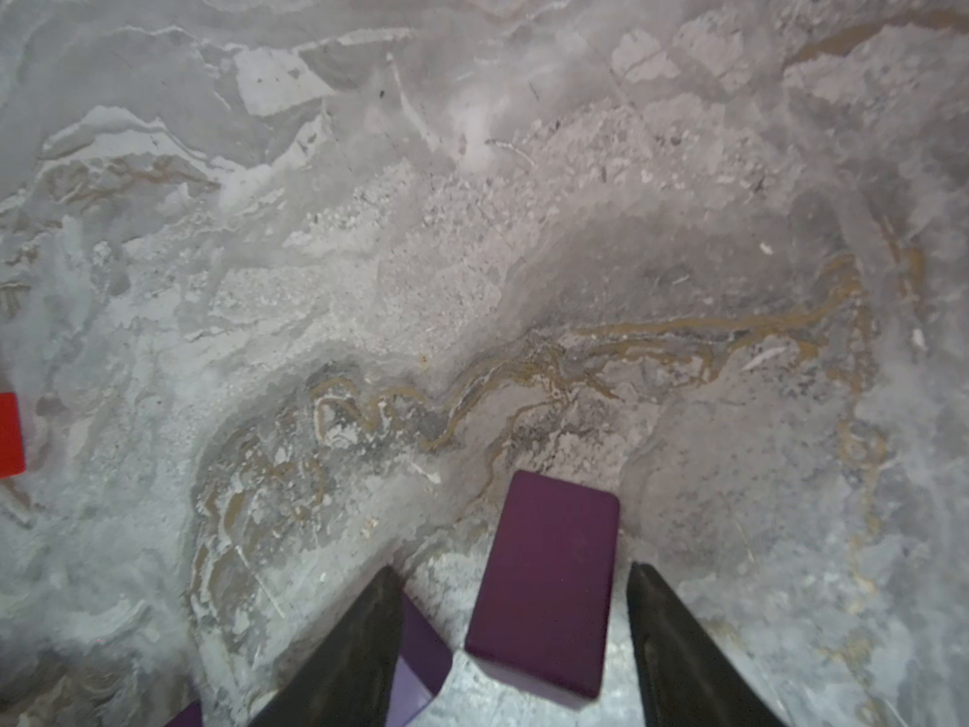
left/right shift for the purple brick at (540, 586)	right by 0.4 centimeters
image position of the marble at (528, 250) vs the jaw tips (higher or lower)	higher
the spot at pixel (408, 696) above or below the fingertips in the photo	below
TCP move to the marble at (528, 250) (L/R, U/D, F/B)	right by 0.1 centimeters, up by 6.3 centimeters, forward by 4.9 centimeters
